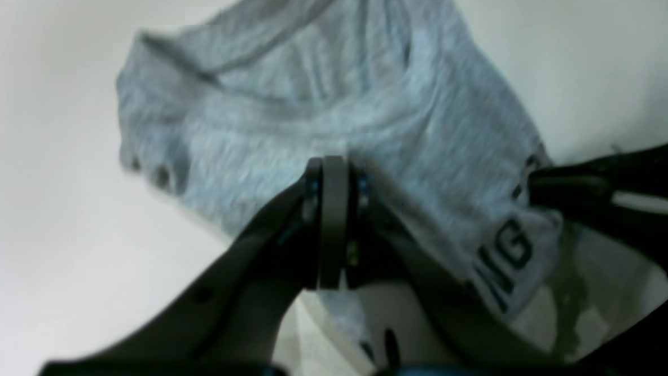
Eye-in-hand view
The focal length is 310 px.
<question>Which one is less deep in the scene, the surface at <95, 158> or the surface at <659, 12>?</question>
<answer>surface at <95, 158></answer>
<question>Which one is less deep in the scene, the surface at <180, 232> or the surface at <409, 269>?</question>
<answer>surface at <409, 269></answer>
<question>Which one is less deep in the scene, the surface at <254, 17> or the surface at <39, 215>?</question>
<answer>surface at <39, 215></answer>
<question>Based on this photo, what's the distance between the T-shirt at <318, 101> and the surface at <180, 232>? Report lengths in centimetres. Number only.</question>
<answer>10.7</answer>
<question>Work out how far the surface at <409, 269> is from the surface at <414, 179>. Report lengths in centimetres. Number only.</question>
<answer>11.8</answer>
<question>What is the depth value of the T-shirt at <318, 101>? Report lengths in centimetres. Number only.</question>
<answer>18.5</answer>
